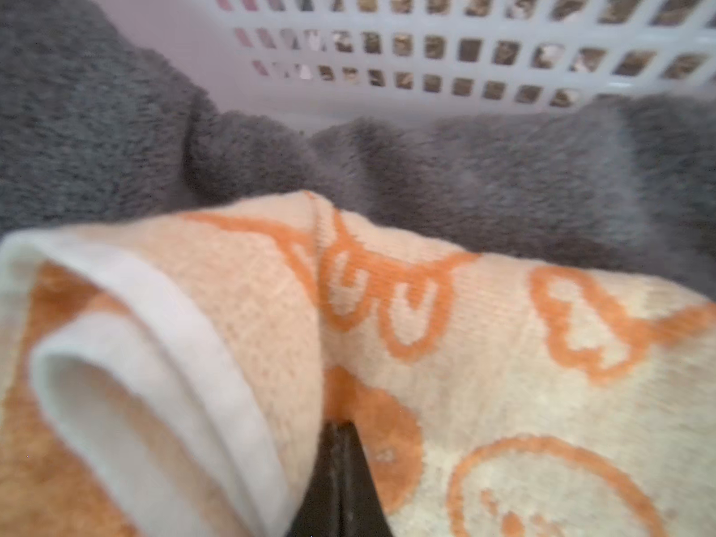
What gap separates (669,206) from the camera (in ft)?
0.276

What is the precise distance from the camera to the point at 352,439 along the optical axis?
3.29 inches

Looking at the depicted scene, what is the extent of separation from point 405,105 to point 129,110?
94 mm

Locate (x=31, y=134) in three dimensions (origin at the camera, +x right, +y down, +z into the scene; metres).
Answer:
(-0.074, -0.028, 0.062)

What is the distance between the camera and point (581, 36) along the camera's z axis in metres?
0.080

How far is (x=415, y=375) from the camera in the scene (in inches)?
3.17

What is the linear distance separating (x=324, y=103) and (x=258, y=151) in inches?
1.74

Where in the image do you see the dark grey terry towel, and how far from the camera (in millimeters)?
[477,162], 97 millimeters

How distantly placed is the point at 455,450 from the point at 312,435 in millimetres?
41

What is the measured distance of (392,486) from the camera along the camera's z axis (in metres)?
0.088

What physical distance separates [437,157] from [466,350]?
5.8 cm

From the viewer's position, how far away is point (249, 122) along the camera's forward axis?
10.4cm

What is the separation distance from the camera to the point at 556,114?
3.77 inches

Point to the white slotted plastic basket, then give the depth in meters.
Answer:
(523, 27), 0.083 meters

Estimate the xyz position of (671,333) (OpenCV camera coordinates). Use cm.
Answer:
(7.0, 1.4, 7.2)

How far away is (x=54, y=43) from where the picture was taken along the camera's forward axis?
0.209 ft

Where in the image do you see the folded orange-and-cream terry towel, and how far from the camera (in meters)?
(500,372), 0.078 meters

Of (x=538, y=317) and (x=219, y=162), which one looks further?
(x=219, y=162)

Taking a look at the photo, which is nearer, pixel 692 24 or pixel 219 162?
pixel 692 24
